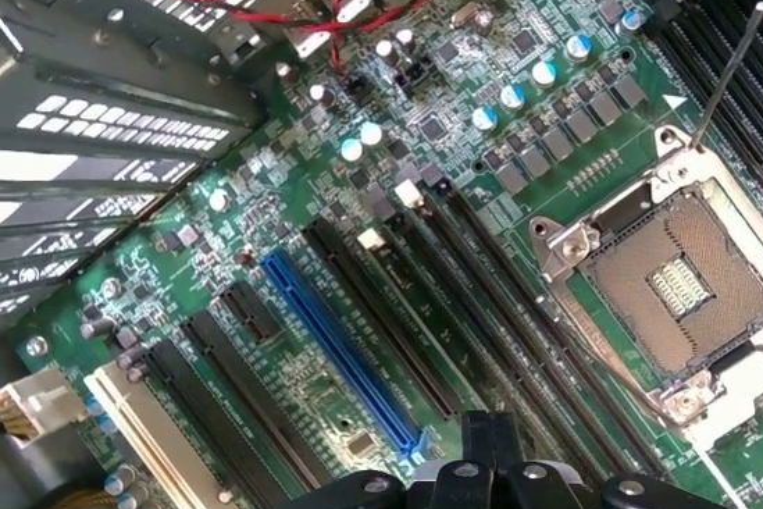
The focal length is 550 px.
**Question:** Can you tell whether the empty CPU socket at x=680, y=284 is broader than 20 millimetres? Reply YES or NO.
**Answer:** YES

